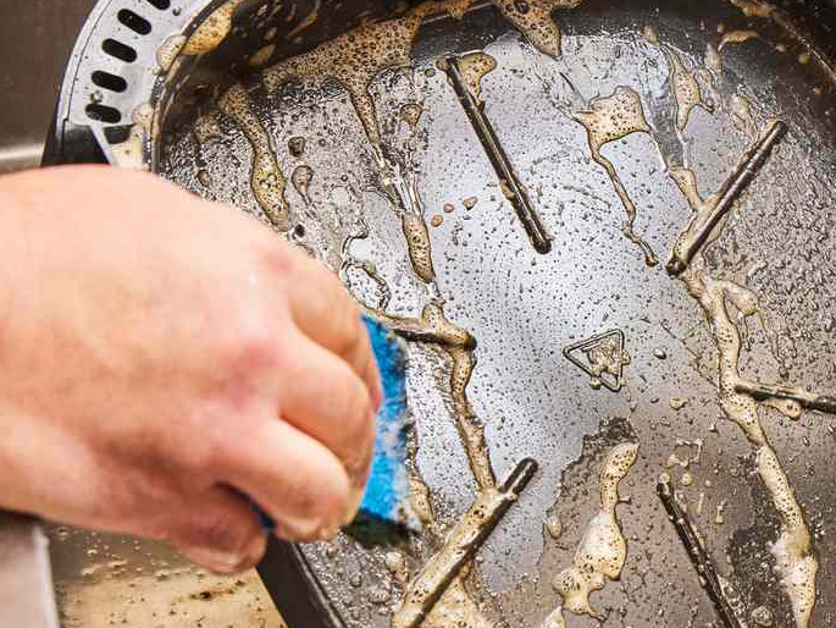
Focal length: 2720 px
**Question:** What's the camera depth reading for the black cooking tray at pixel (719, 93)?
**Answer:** Approx. 77.2 cm

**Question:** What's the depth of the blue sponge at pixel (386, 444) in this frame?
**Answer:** Approx. 64.8 cm

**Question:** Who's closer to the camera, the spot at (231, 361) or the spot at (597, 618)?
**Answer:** The spot at (231, 361)

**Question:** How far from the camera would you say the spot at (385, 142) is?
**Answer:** Approx. 73.8 cm

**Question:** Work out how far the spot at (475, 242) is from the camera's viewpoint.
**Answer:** Approx. 73.4 cm

